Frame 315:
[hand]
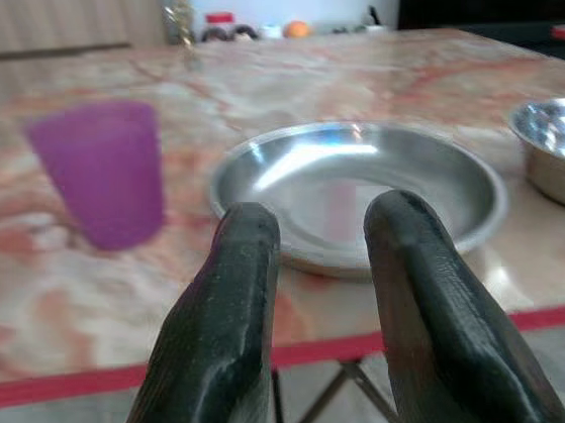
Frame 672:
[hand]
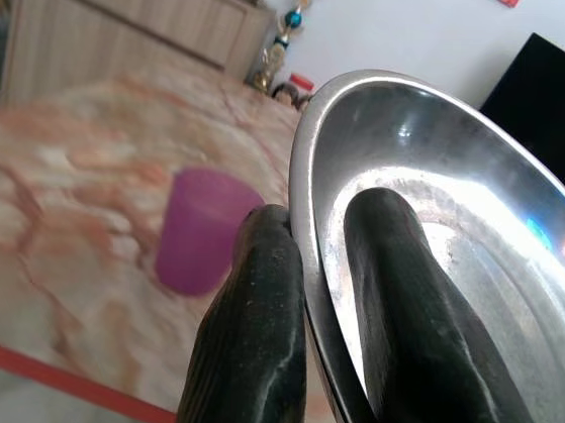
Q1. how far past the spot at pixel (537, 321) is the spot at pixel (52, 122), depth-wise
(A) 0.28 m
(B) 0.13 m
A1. A

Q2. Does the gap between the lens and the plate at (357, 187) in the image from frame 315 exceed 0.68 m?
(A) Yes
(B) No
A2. B

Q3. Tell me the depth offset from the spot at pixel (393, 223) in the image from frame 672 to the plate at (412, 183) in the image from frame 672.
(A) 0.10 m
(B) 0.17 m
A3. A

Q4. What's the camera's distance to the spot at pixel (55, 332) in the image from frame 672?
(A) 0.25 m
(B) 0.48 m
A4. A

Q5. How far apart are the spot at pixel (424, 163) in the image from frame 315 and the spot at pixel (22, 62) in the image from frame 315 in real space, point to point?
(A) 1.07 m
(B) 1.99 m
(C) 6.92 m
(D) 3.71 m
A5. A

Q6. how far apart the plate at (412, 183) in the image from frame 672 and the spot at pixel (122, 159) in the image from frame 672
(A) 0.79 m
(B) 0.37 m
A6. B

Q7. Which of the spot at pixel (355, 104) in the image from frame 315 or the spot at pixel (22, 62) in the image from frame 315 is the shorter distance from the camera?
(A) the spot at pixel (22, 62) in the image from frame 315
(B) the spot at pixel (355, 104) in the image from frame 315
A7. B

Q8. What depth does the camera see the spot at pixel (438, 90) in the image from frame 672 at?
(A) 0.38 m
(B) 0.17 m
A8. B

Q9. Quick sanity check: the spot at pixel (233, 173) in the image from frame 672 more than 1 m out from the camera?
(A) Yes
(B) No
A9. B

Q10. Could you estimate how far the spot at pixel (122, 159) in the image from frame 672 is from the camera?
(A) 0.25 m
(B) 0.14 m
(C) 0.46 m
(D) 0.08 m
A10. C

